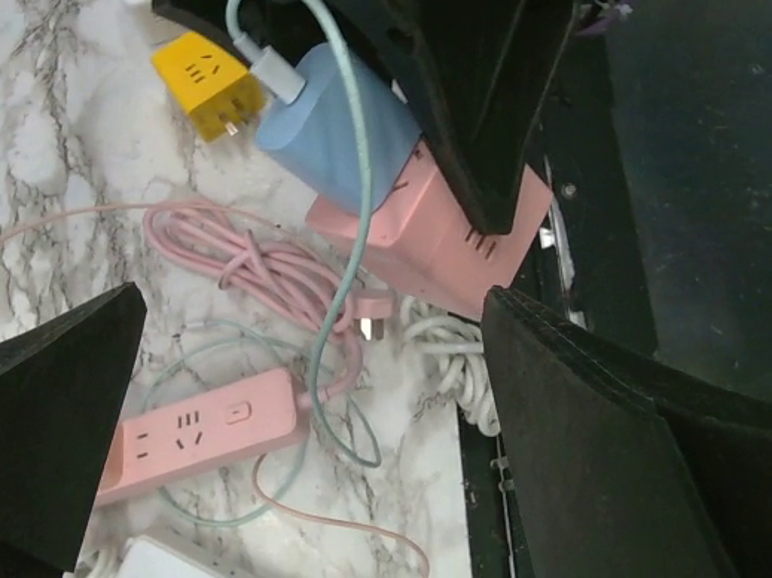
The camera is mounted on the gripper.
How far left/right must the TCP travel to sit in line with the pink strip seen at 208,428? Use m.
left by 0.077m

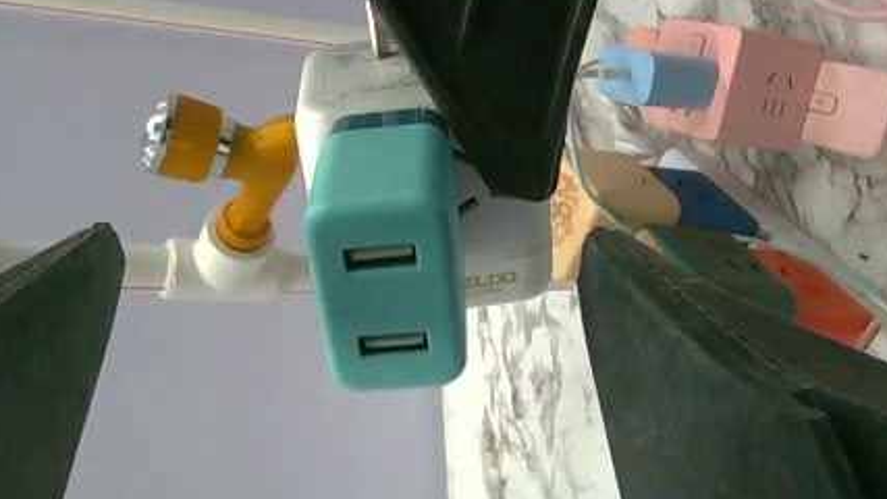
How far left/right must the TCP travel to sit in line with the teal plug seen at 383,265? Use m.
right by 0.006m

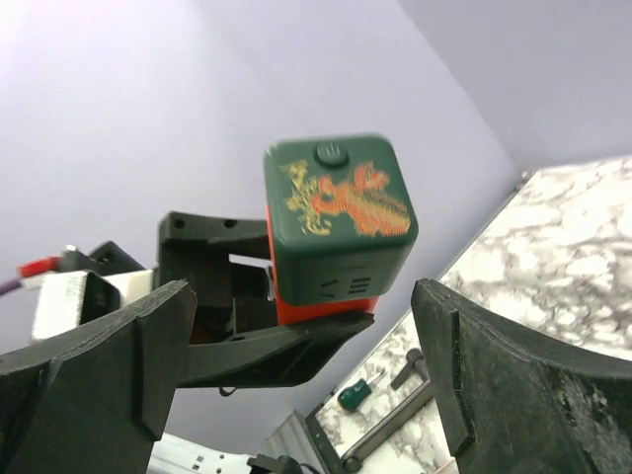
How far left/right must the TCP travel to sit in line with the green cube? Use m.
right by 0.014m

